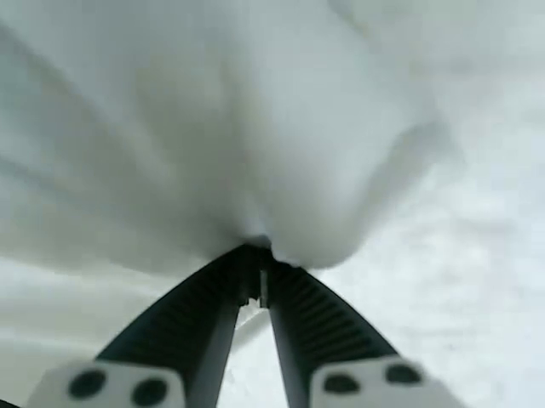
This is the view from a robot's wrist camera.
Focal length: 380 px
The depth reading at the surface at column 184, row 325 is 93 mm.
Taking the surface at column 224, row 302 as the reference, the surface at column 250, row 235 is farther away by 29 mm.
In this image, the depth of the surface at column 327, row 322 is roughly 97 mm.
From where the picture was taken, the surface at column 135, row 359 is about 82 mm away.
